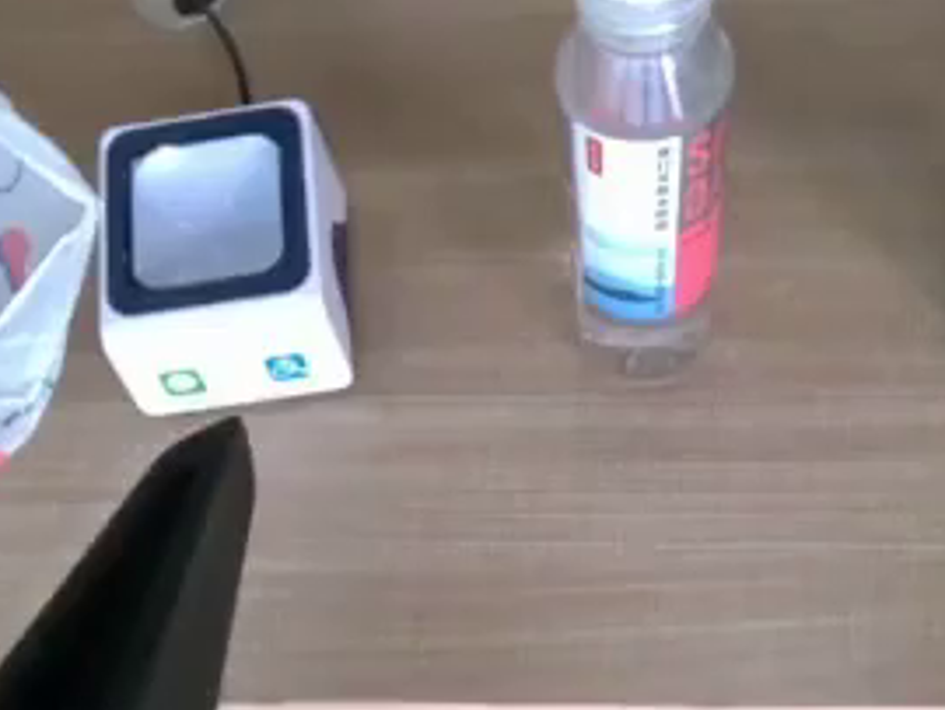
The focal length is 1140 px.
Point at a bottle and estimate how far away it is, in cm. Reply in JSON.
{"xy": [642, 71], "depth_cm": 33.9}
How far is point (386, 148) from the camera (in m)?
0.564
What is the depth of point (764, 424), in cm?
48.1
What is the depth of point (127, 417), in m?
0.511
